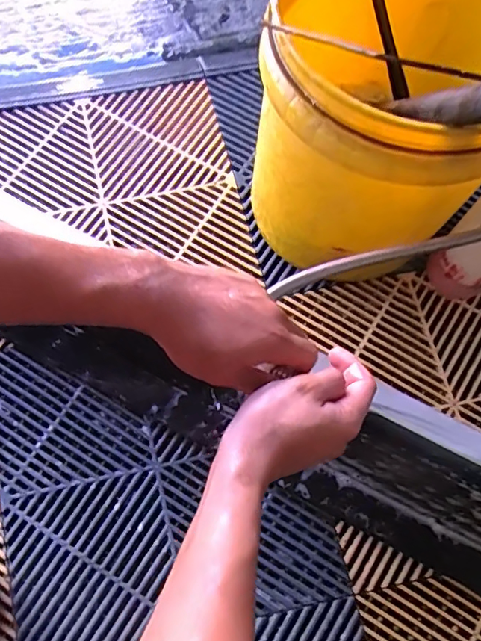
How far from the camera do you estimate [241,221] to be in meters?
0.758

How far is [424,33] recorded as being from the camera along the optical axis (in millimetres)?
705

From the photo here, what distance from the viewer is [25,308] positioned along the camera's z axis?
12.03 inches

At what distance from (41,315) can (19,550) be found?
368mm

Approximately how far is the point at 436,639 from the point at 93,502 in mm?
438

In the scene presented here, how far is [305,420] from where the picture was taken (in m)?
0.339

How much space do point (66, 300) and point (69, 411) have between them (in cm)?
33.7

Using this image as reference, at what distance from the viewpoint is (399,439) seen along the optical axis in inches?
18.25

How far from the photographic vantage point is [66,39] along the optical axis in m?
0.915

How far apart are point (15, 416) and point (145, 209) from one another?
350mm

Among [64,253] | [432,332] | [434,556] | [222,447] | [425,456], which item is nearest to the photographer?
[64,253]

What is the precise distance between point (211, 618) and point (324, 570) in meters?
0.346

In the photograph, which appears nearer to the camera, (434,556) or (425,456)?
(425,456)

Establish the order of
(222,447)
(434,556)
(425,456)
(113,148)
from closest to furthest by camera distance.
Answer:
(222,447), (425,456), (434,556), (113,148)

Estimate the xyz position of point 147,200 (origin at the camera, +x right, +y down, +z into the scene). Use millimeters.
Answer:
(-142, -163, 749)

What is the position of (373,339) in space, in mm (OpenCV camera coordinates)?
(174, 36, 696)

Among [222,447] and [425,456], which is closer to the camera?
[222,447]

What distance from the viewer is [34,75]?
856mm

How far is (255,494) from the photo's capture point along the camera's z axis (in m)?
0.317

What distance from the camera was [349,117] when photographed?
0.496 m

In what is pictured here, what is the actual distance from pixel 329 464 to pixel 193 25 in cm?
78.5

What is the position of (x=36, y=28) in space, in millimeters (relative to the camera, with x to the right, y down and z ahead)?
(-363, -488, 927)
